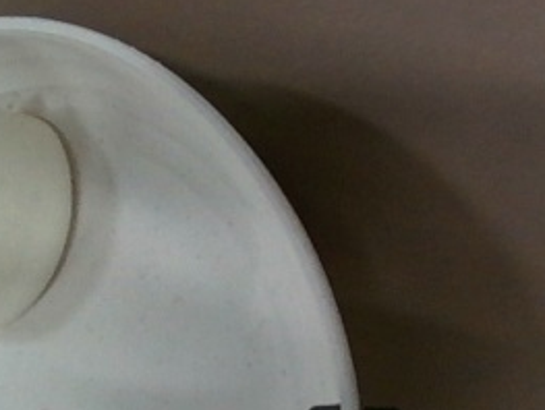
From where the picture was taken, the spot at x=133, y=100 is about 20.2 centimetres away.
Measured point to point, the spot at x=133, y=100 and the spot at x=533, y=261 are 10.8 centimetres apart.
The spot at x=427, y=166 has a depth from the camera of 21.0 centimetres.
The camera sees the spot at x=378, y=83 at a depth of 21.4 centimetres.
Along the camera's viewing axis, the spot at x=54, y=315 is 22.8 centimetres out.
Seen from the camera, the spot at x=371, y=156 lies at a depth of 21.7 centimetres.
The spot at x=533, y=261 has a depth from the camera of 20.0 centimetres.
